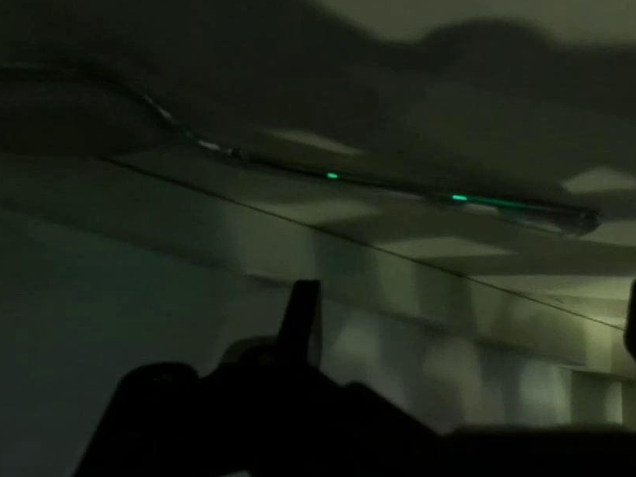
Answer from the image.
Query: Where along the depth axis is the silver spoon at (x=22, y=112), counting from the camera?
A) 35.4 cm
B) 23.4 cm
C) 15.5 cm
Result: C
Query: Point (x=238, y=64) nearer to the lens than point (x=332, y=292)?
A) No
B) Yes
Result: B
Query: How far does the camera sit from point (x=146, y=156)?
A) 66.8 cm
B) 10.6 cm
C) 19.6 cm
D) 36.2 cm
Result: C
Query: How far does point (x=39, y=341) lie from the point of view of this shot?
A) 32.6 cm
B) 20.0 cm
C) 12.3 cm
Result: B
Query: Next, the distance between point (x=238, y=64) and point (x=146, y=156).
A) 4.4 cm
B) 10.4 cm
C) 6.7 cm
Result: C
